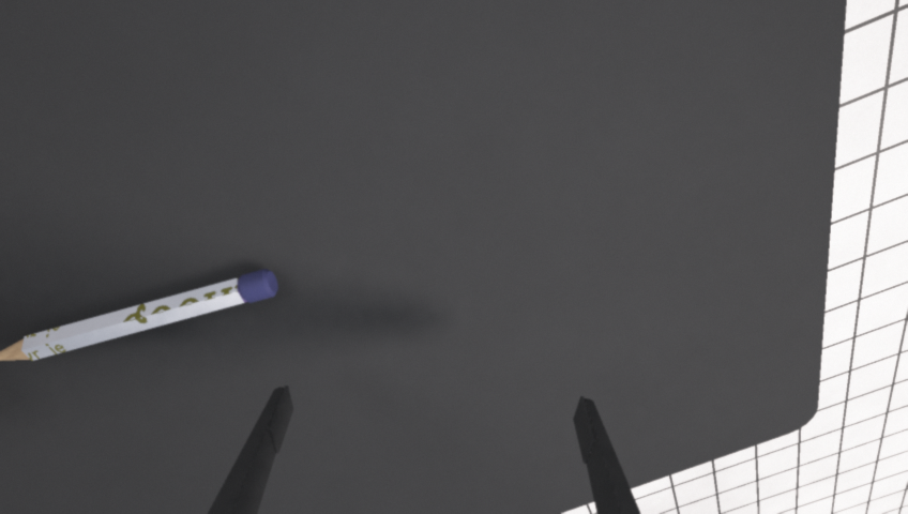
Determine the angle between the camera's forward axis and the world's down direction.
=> 32 deg
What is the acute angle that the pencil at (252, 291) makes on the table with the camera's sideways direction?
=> 13 deg
